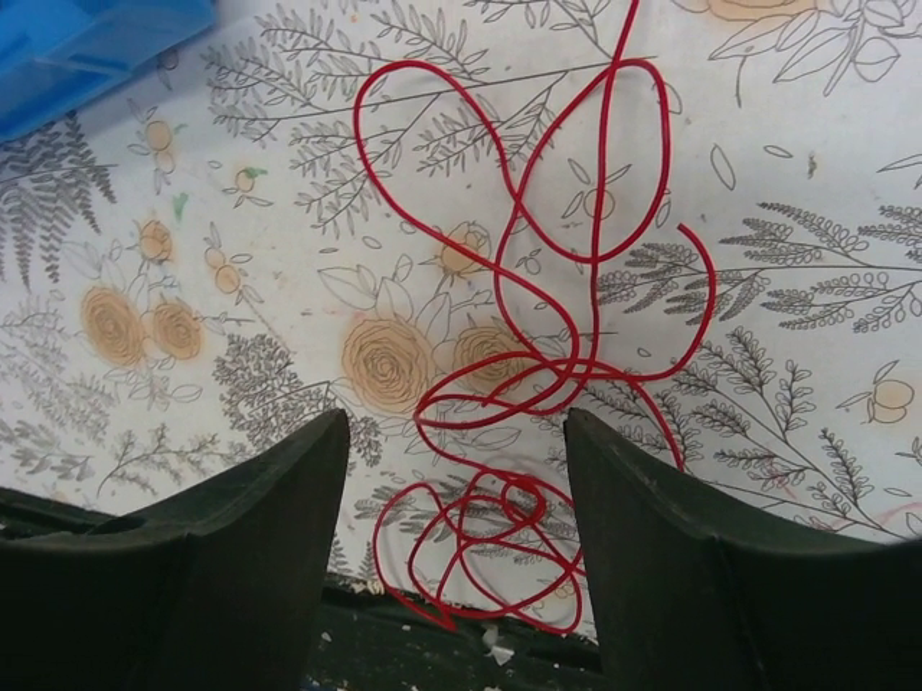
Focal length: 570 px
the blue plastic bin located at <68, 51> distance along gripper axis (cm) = 8.8
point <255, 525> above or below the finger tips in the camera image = below
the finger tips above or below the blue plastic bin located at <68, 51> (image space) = below
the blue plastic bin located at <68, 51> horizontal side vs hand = left
